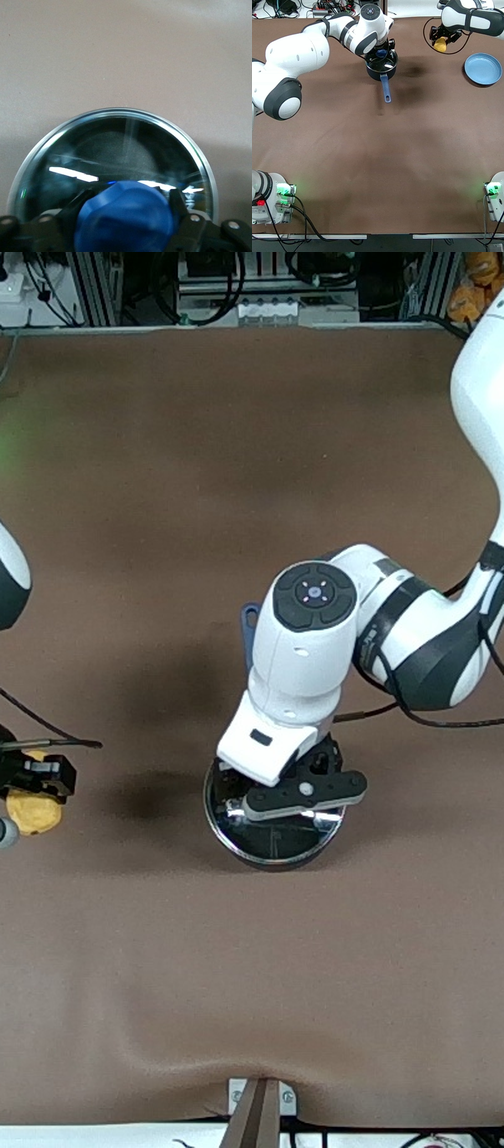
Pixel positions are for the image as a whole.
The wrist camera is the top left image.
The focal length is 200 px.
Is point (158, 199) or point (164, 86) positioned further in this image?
point (164, 86)

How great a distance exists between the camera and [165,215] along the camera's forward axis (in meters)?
0.124

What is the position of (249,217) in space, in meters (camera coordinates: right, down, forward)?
(0.169, 0.124, 0.260)

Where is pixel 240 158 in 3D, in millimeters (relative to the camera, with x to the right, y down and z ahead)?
(159, 45, 268)

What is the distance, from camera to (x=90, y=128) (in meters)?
0.230

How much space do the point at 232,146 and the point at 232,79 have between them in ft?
0.315

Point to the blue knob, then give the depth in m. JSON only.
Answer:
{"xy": [125, 216], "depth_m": 0.123}

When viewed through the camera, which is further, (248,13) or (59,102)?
(248,13)

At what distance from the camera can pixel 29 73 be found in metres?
0.265

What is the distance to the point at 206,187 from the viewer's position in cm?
18.2

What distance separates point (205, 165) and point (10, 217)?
0.155 meters

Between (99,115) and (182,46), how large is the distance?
0.175 m

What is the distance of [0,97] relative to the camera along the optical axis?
260mm

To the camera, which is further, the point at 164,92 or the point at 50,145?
the point at 164,92

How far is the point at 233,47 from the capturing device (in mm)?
286

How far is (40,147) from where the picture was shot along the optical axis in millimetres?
177

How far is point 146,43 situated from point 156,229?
0.237 meters

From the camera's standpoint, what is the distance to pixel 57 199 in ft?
0.632
